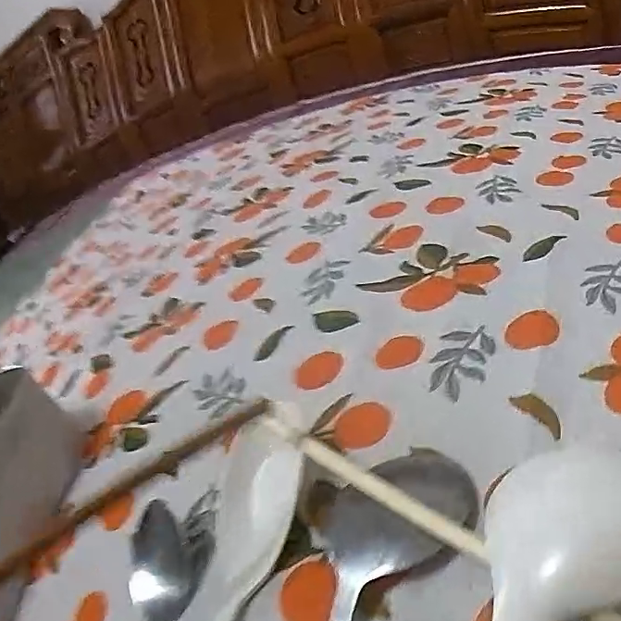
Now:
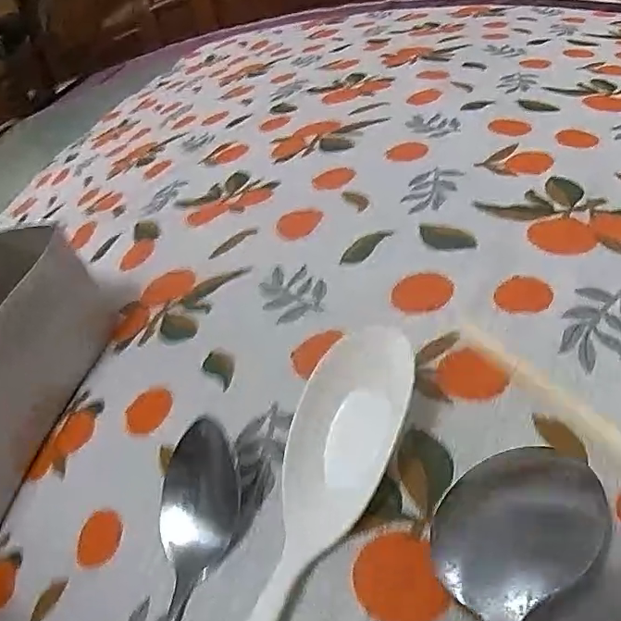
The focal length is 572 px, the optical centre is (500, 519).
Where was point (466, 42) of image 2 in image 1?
[353, 137]
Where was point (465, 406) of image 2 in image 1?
[356, 453]
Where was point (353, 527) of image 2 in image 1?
[276, 566]
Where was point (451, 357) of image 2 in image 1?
[343, 416]
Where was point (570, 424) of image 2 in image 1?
[440, 447]
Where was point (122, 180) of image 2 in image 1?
[77, 321]
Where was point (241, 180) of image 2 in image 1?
[173, 304]
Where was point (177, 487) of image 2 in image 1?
[139, 562]
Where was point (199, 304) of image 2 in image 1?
[150, 415]
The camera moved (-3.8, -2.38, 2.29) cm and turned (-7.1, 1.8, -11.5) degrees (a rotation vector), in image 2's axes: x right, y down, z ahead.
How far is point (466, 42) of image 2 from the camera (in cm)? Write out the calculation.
In image 1: (353, 137)
Lens distortion: too large to triangulate
Depth by eye ≈ 31.4 cm
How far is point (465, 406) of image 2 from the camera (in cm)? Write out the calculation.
In image 1: (356, 453)
Lens distortion: small
Corrected for the turn = (356, 453) rotated by (7.1, -1.8, 11.5) degrees = (357, 349)
Parallax in x = 357 − 465 = -108 px
Pixels from centre = 357 − 500 = -143 px
Depth = (focal length × move right − pixels from centre × move ahead) ÷ parallax = (572 × (-3.8) − (-143) × 2.29) ÷ (-108) = (-2173.6 − (-327.47)) ÷ (-108) = -1846.13 ÷ (-108) = 17.1 cm
